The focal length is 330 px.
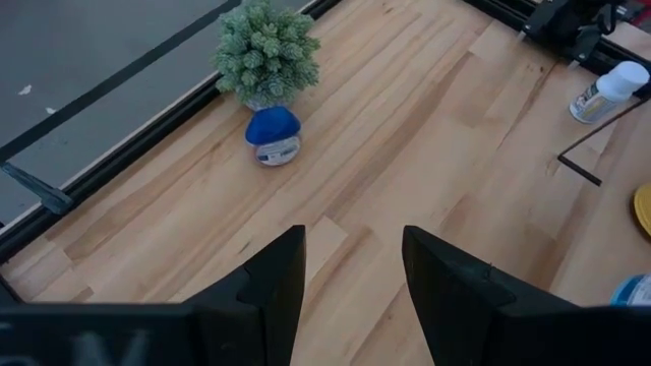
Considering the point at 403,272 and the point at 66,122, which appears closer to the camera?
the point at 403,272

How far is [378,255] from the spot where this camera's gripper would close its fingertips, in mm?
337

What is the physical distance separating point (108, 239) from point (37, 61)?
1751mm

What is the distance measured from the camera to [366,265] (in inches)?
16.78

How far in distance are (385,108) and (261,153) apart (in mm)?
223

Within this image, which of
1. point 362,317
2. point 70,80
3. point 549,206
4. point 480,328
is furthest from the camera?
point 70,80

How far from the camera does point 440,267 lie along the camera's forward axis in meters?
0.079

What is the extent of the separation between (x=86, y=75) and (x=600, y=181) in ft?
6.460

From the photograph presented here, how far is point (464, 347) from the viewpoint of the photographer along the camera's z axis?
0.070 meters

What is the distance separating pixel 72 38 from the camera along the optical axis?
165.6 cm

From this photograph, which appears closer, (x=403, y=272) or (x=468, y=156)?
(x=403, y=272)

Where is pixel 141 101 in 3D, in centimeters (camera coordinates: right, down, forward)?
(-86.2, -39.4, 151.6)

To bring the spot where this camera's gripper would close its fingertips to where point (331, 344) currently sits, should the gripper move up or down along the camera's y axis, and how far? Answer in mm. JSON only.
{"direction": "down", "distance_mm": 167}

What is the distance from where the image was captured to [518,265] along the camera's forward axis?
442mm

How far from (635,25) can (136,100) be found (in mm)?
1740

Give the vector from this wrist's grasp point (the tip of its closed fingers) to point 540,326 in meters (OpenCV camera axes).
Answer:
(0.022, 0.002, -0.061)

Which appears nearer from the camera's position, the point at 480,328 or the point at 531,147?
the point at 480,328

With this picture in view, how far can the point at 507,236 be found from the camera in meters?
0.459

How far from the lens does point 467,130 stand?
0.528m

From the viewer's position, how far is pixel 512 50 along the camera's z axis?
24.16 inches

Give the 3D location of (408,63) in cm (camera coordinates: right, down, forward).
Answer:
(14.2, -21.6, 57.9)

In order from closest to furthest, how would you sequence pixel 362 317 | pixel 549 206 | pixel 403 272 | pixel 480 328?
pixel 480 328, pixel 362 317, pixel 403 272, pixel 549 206

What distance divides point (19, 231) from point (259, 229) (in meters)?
0.287

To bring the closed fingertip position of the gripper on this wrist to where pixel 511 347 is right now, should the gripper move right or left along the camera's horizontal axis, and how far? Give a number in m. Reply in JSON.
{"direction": "right", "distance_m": 0.021}

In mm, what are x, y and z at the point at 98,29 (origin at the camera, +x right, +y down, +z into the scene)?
(-1194, -812, 1693)

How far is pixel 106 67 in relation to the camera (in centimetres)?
159.0

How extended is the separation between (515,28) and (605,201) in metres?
0.363
